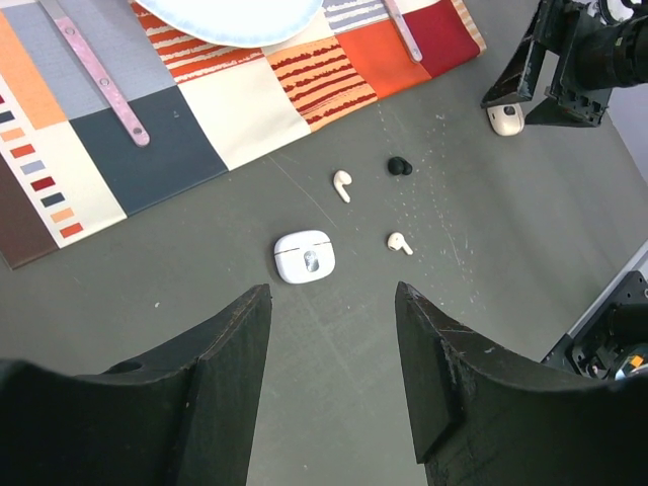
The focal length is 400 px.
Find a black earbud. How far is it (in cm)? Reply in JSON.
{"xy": [399, 166], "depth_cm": 41.8}
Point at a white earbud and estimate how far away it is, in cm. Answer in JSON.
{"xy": [340, 179], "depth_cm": 38.9}
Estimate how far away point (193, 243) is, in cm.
33.2
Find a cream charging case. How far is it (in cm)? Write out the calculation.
Pixel: (305, 257)
Edges: (276, 263), (332, 249)
Size in the image = sqrt((332 - 276)^2 + (263 - 249)^2) = 58 px
Real size ≈ 5.3 cm
Depth = focal length * real size / size in the image = 400 * 5.3 / 58 = 36.6 cm
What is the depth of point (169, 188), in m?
0.330
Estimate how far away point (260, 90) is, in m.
0.379
